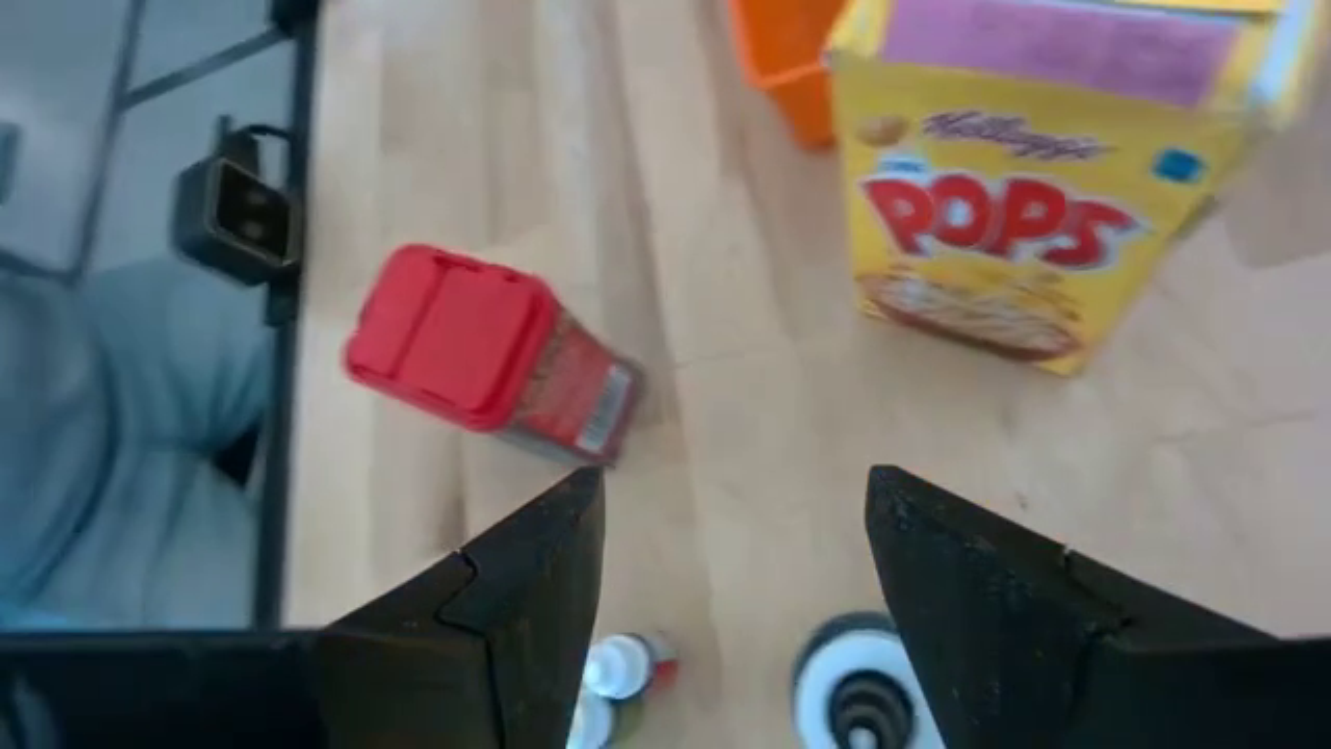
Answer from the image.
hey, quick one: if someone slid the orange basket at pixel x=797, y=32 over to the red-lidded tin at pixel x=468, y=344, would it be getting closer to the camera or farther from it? Closer.
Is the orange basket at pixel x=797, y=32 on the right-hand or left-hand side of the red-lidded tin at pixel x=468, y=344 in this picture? Right.
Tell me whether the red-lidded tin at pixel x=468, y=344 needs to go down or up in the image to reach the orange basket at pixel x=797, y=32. Up.
